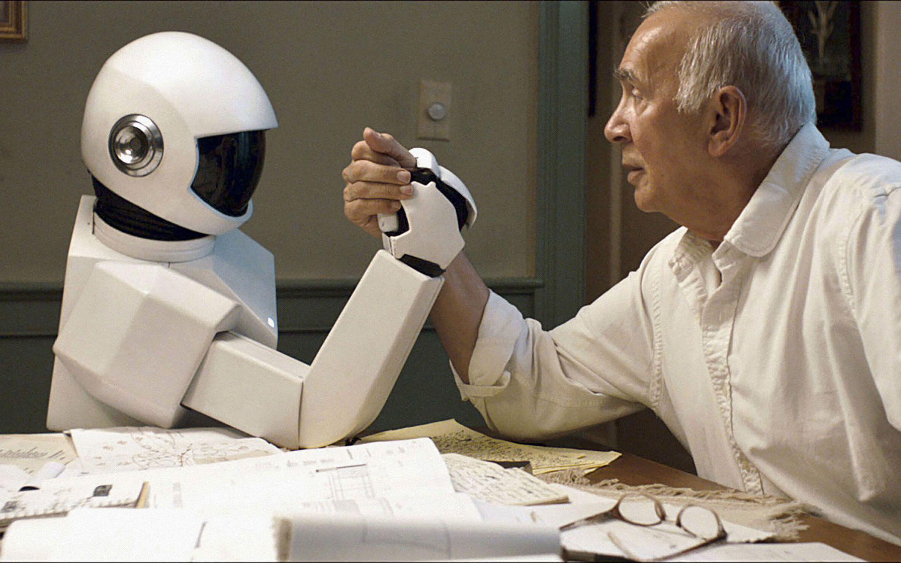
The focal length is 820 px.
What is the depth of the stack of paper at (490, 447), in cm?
124.5
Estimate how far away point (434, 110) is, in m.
2.189
